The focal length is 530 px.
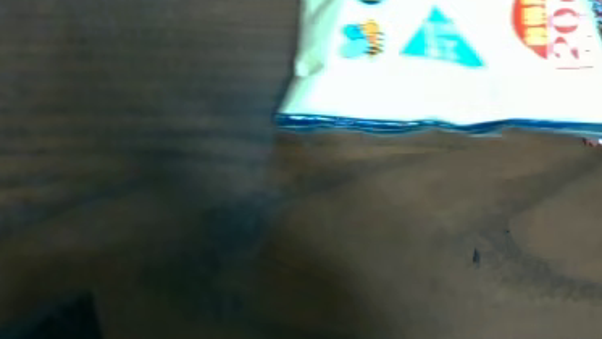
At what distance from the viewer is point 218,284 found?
169 mm

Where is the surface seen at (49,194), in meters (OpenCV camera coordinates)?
(-0.077, 0.007, 0.169)

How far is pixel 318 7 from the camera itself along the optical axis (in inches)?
7.87

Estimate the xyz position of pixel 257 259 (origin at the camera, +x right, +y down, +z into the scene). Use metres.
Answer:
(-0.014, 0.029, 0.174)

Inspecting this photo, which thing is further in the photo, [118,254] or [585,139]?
[585,139]

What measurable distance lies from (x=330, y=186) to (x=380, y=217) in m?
0.02

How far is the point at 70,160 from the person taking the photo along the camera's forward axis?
17.3 cm

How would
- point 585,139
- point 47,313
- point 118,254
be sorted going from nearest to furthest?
point 47,313 → point 118,254 → point 585,139

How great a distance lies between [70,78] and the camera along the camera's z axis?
183mm

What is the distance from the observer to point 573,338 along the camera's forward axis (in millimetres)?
186

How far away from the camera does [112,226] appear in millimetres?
169

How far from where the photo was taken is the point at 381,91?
0.18 meters

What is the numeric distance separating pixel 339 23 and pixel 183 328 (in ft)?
0.37

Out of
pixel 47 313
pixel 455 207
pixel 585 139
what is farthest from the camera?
pixel 585 139

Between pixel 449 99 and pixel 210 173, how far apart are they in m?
0.09

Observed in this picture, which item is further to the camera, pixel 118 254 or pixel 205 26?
pixel 205 26

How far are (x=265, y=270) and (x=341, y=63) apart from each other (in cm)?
7.4

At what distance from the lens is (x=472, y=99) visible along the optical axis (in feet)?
0.58

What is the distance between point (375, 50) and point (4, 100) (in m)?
0.12

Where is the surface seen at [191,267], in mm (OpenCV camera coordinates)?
(-34, 30, 169)

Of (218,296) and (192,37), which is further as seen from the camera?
(192,37)

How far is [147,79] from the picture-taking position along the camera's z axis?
0.19m

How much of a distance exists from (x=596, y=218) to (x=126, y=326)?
0.18 m
